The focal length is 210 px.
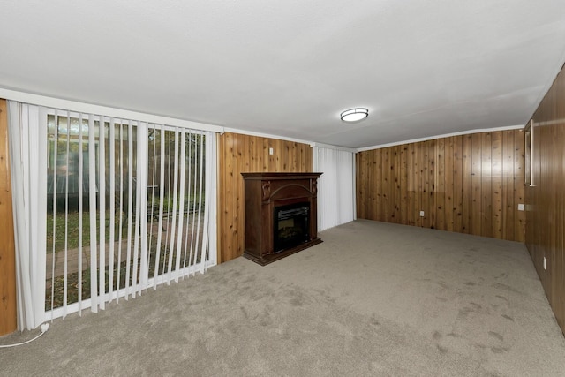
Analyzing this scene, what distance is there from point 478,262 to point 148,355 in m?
4.14

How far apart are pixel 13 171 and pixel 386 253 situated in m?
4.64

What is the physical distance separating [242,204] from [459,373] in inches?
123

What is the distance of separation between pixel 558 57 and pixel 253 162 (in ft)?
11.5

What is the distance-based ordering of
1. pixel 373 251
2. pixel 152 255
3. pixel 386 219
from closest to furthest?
pixel 152 255 < pixel 373 251 < pixel 386 219

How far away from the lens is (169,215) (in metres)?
2.85

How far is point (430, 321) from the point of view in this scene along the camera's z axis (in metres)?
1.91

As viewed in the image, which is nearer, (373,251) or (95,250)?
(95,250)

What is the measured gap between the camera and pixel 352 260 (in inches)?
132

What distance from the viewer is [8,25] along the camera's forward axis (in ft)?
3.67

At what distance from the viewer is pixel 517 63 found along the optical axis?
168 cm

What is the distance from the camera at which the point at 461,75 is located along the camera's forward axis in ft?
6.09

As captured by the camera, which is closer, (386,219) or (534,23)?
(534,23)

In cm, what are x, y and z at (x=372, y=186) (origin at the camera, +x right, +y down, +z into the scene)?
(263, -5, 623)

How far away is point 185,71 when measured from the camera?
1.67 metres

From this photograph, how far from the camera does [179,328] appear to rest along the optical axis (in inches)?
75.2

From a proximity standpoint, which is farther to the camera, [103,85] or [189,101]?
[189,101]

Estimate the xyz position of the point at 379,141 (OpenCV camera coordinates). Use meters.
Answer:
(2.39, -1.15, 5.30)

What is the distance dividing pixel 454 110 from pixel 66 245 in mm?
4837

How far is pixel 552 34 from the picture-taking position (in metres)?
1.35

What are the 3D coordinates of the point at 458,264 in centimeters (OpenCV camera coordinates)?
(253, 109, 308)

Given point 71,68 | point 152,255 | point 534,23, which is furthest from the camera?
point 152,255

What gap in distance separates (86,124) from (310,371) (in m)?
3.07
